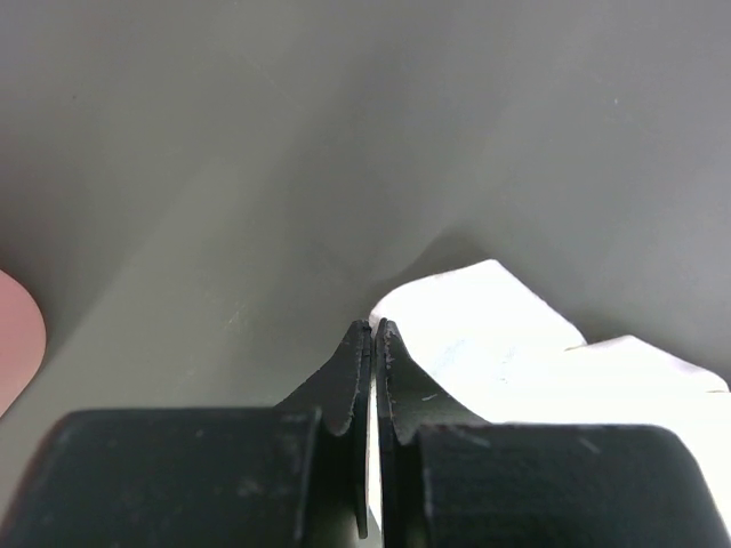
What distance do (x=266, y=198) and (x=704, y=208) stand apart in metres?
0.173

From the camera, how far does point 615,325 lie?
18.2cm

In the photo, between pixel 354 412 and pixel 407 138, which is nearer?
pixel 354 412

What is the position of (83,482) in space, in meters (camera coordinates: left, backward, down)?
(0.020, -0.031, 0.015)

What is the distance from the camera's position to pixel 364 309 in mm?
166

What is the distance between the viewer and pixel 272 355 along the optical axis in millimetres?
164

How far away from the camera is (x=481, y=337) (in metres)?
0.163

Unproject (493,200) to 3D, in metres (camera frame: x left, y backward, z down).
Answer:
(-0.046, -0.166, -0.028)

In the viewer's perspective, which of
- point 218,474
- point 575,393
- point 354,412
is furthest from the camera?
point 575,393

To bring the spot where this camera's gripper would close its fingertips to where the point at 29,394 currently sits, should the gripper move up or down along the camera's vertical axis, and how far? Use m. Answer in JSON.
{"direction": "down", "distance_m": 0.023}

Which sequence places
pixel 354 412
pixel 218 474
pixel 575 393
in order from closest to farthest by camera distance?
pixel 218 474, pixel 354 412, pixel 575 393

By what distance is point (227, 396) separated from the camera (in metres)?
0.164

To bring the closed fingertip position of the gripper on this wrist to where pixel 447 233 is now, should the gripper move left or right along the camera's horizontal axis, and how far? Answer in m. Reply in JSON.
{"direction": "right", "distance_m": 0.027}

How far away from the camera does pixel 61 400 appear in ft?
0.512

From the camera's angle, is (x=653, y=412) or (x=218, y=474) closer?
(x=218, y=474)

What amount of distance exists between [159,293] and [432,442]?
5.73 inches

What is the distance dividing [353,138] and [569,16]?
0.297ft

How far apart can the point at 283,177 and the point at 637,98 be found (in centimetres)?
13.7

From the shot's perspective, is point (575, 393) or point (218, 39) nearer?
point (218, 39)

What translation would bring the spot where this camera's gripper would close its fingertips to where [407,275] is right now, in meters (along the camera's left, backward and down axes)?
(-0.012, -0.017, -0.019)

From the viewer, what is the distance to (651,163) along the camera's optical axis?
173 millimetres

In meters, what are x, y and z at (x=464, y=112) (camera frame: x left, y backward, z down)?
(-0.033, -0.160, -0.058)

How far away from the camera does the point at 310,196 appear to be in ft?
0.515

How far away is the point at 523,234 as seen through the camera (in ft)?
0.558

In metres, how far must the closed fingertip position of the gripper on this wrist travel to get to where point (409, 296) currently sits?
0.021

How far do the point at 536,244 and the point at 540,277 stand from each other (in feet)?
0.044
